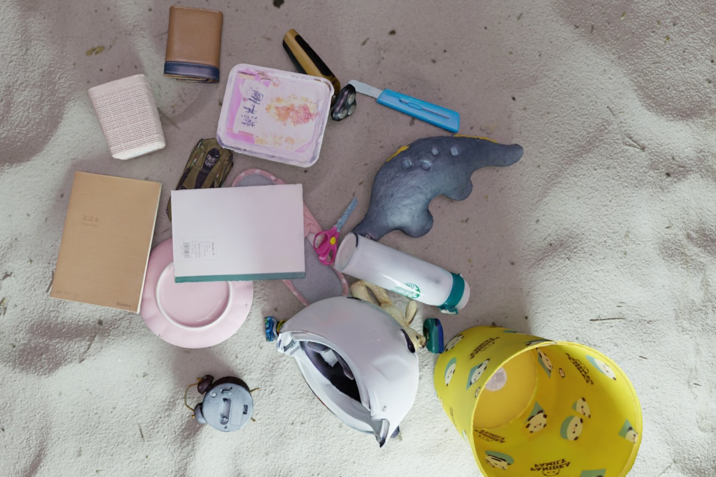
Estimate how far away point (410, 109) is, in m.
1.000
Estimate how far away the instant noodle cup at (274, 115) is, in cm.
95.9
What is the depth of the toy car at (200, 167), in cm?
99.0
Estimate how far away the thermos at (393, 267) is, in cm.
97.5
